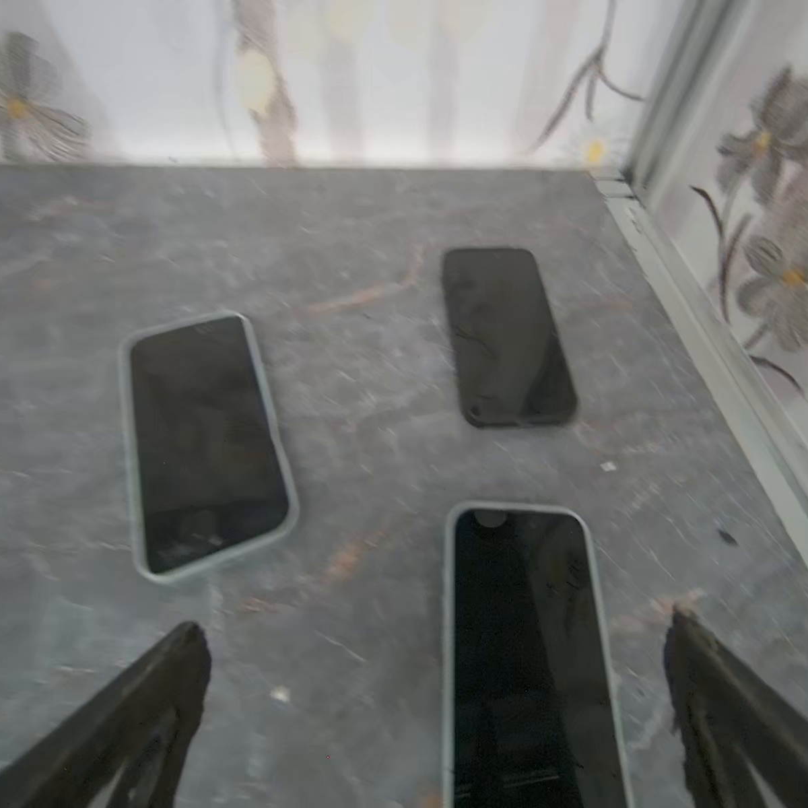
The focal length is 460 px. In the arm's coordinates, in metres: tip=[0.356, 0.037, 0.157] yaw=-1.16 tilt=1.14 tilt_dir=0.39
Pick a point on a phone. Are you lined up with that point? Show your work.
Phone: pixel (513, 372)
Spot straight below the gripper: (420, 713)
Offset right in the image ≈ 0.059 m
Offset up in the image ≈ 0.171 m
Image right, in the arm's axes = (cos(yaw), sin(yaw)) = (cos(-1.16), sin(-1.16)) = (0.399, -0.917)
Image up, in the arm's axes = (-sin(yaw), cos(yaw)) = (0.917, 0.399)
Move = offset right × image right + offset up × image up = 0.059 × (0.399, -0.917) + 0.171 × (0.917, 0.399) = (0.180, 0.014) m
New position = tip + move = (0.356, 0.037) + (0.180, 0.014) = (0.536, 0.051) m
Distance to move = √(0.180² + 0.014²) = 0.181 m
Lined up (within 0.02 m)? 0.181 ≥ 0.02, so no
